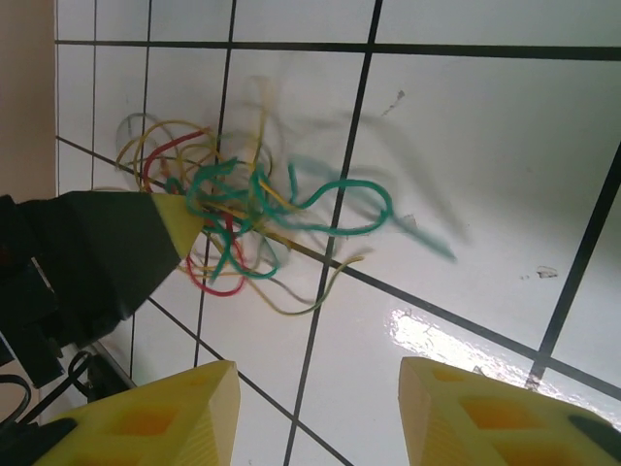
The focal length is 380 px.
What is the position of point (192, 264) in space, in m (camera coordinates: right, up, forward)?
(-0.085, -0.020, 0.276)

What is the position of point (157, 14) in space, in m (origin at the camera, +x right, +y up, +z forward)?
(-0.110, 0.160, 0.273)

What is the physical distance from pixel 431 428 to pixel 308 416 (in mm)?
160

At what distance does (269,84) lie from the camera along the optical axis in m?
0.21

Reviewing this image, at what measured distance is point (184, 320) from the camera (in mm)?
291

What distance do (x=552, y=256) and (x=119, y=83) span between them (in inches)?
13.34

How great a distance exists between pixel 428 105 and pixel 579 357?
10.5 cm

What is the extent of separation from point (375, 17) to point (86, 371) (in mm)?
443

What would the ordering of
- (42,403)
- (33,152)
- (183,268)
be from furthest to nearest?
(33,152) → (42,403) → (183,268)

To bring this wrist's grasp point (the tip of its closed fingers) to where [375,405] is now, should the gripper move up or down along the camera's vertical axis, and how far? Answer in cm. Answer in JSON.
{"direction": "down", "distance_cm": 4.6}

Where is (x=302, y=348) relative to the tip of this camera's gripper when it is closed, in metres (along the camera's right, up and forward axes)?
(-0.006, -0.027, 0.119)

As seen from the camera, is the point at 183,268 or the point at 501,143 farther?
the point at 183,268

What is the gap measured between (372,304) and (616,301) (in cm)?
9.1

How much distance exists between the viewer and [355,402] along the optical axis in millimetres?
191

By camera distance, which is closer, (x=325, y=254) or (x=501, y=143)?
(x=501, y=143)

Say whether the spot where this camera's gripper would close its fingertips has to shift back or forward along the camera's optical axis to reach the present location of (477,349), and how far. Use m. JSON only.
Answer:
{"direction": "forward", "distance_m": 0.056}

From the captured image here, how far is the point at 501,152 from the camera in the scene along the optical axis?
0.448 ft

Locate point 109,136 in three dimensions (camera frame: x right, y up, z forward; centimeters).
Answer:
(-18.2, 9.1, 34.4)

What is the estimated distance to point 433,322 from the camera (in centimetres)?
16.0

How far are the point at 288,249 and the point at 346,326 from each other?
0.05 metres

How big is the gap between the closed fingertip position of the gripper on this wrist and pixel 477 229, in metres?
0.09

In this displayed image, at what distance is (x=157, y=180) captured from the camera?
29.4cm

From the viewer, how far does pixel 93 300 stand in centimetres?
16.6

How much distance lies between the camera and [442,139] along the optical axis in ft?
0.49

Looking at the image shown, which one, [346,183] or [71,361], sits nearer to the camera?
[346,183]

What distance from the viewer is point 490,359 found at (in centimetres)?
14.6

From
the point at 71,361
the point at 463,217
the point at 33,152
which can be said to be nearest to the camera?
the point at 463,217
